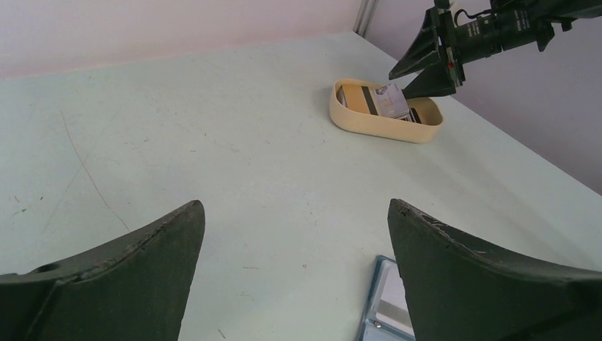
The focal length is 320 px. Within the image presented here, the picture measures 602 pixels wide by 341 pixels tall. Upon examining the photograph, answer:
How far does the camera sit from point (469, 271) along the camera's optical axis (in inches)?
3.11

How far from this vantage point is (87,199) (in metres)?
0.341

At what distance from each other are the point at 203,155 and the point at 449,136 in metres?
0.429

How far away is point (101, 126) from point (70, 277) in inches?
16.80

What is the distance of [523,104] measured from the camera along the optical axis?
2.086ft

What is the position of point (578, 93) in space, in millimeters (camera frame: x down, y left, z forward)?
(-139, -502, 566)

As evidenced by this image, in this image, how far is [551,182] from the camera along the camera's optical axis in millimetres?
534

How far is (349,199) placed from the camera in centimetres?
41.7

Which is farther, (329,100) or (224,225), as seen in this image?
(329,100)

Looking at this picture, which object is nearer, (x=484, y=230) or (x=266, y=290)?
(x=266, y=290)

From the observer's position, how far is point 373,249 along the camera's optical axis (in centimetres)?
37.0

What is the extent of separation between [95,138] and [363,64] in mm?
544

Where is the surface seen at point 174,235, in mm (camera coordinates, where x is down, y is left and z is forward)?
(23, 46, 112)

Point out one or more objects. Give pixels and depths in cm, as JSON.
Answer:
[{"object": "card holder", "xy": [386, 315], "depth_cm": 30.5}]

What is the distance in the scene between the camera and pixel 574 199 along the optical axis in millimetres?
515

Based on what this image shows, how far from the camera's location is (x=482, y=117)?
25.40 inches

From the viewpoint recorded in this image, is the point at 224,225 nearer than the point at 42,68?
Yes

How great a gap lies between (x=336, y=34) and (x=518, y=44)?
0.446 m
